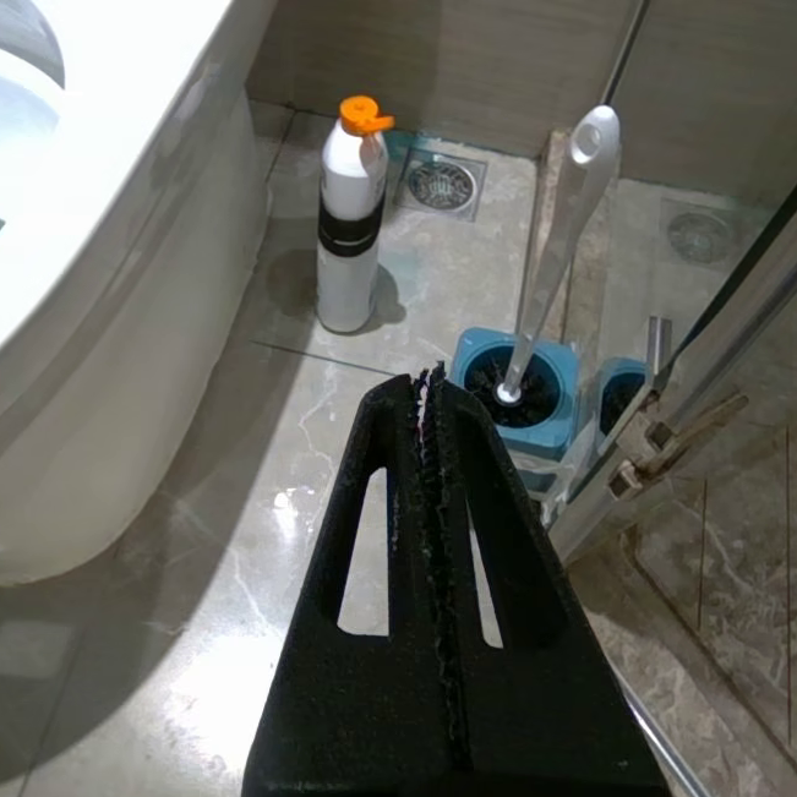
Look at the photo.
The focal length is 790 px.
The white bottle near (x=355, y=157) is approximately 2.2 inches in width.
The image puts the white bottle near (x=355, y=157) at a depth of 25.9 inches.
